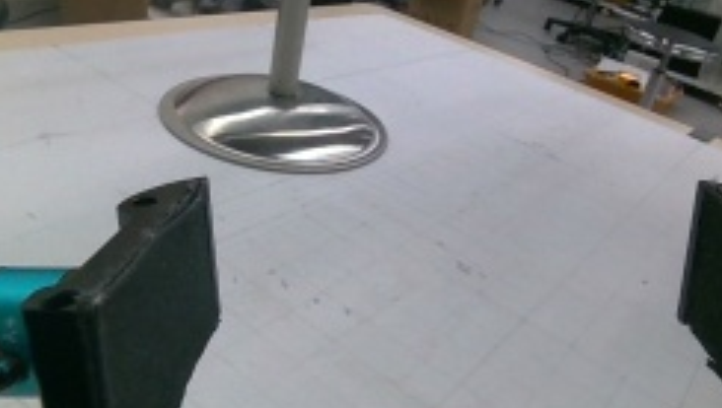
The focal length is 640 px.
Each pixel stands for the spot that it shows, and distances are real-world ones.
Please determine how far apart the spot at column 297, row 4 and the spot at column 19, row 19 are.
Answer:
Around 2.169 m.
In this picture, how far from the camera is the spot at column 374, row 211?
Answer:
0.349 m, roughly.
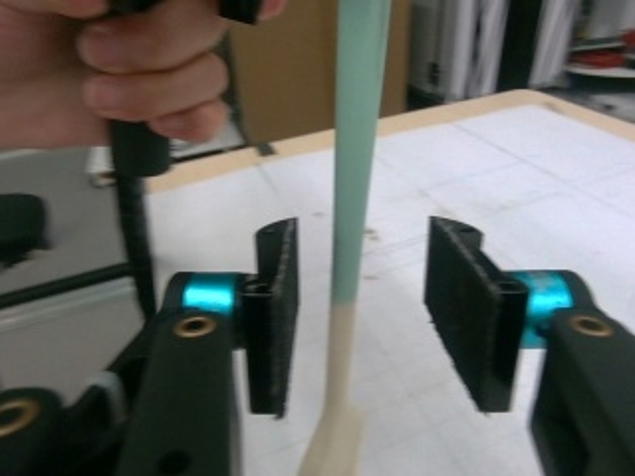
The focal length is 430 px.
Please determine how far apart the spot at column 578, row 88 and the spot at column 102, row 252 are.
Answer:
Around 2.735 m.
In this picture, how far from the camera is the spot at column 102, row 252?
Answer:
1.503 m, roughly.
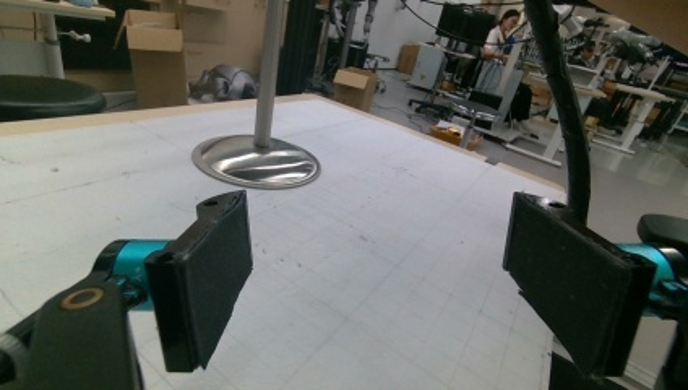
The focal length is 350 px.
Please determine how far apart the spot at column 331, row 33 and the spot at column 442, row 283 are.
Answer:
Around 3.663 m.
In this picture, how far from the camera is the spot at column 106, row 231?
Answer:
0.258 m, roughly.
